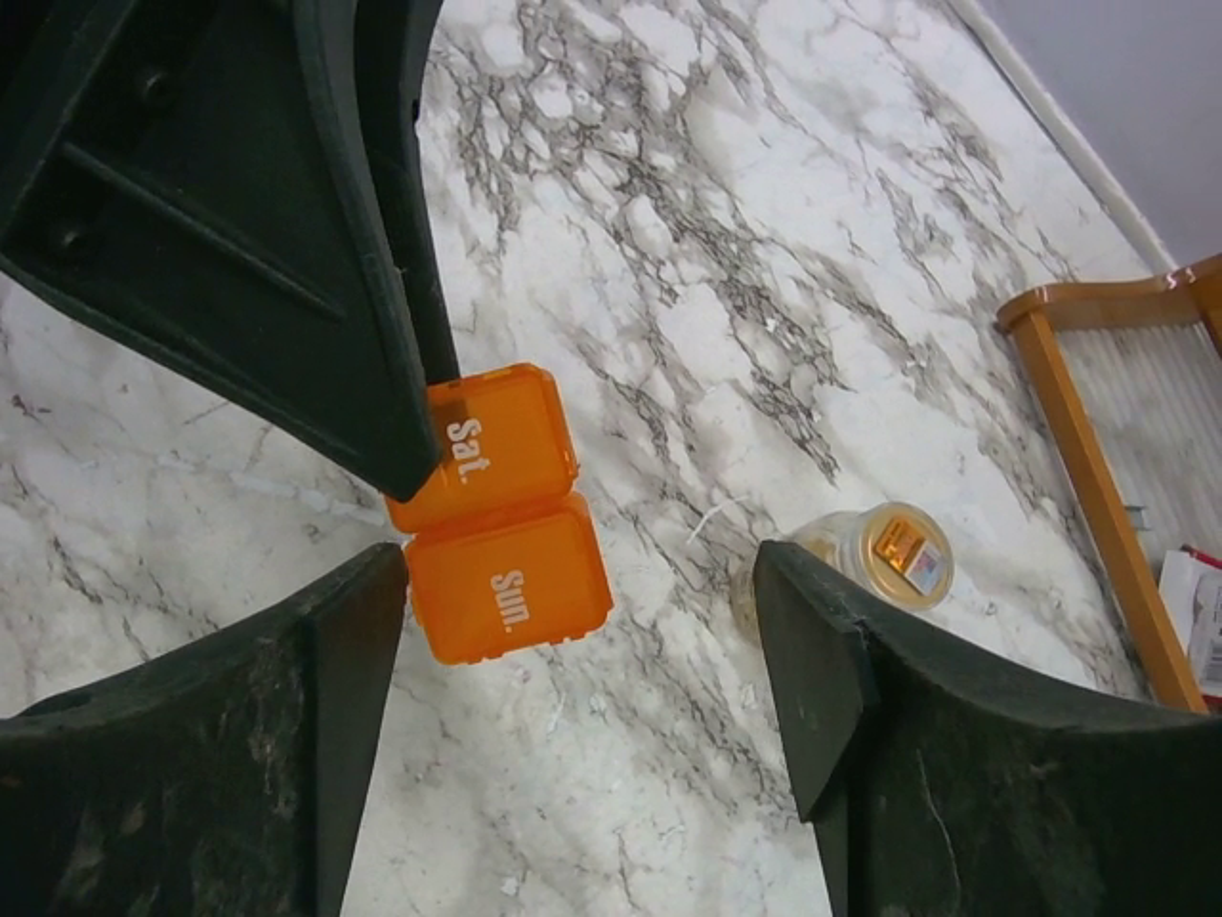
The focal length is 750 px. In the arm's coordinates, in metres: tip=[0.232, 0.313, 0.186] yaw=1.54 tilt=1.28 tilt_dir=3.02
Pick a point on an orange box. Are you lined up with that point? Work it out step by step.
Orange box: pixel (524, 583)
Where the gripper would land, going straight down: (574, 560)
Gap right in the picture: about -0.009 m
Gap up in the picture: about -0.004 m
Picture right, in the arm's axes = (cos(yaw), sin(yaw)) = (cos(1.54), sin(1.54)) = (0.031, 1.000)
Picture up, in the arm's axes = (-sin(yaw), cos(yaw)) = (-1.000, 0.031)
Move = gap right * picture right + gap up * picture up = -0.009 * (0.031, 1.000) + (-0.004) * (-1.000, 0.031) = (0.004, -0.009) m
New position = tip + move = (0.232, 0.313) + (0.004, -0.009) = (0.236, 0.304) m
Length of the move = sqrt(0.004^2 + (-0.009)^2) = 0.010 m
Lined up (within 0.02 m)? 0.010 < 0.02, so yes
